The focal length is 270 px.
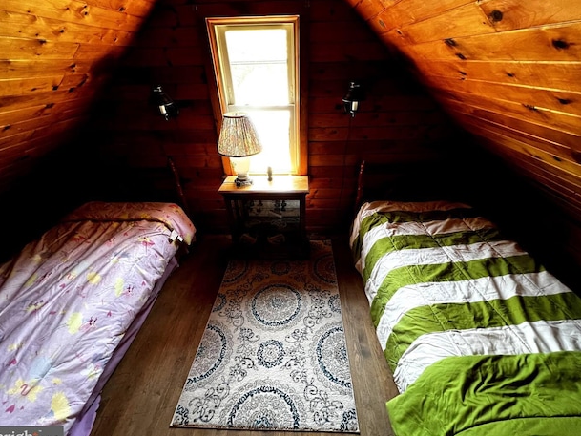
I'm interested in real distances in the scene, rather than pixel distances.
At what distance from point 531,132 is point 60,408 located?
7.95 feet

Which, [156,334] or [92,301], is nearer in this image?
[92,301]

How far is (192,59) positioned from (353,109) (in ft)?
4.15

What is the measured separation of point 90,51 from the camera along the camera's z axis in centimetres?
160

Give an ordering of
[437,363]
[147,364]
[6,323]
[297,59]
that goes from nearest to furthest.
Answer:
[437,363]
[6,323]
[147,364]
[297,59]

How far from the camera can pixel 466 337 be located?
1.22 metres

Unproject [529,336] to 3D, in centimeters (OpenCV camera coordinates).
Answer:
(107, 53, 118)

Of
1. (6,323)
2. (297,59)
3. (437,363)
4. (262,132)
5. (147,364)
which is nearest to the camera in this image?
(437,363)

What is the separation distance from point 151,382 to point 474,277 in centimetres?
200

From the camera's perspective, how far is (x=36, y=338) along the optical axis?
1352 mm

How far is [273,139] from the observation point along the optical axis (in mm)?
2418

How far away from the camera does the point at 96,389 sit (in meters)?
1.47

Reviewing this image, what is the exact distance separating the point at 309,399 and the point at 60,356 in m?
1.28

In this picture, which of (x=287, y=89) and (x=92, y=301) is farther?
(x=287, y=89)

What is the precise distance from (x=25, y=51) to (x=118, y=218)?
124 cm

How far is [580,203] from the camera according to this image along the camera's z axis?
1.43 metres

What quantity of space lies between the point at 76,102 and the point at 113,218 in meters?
0.85

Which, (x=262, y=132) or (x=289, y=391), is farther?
(x=262, y=132)

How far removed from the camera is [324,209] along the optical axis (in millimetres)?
2674

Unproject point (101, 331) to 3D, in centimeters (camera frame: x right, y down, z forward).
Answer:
(-102, 61, 146)

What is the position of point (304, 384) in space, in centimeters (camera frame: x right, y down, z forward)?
(9, 99, 158)

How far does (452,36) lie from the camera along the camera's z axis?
1.10 metres

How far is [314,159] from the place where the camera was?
2.39 m
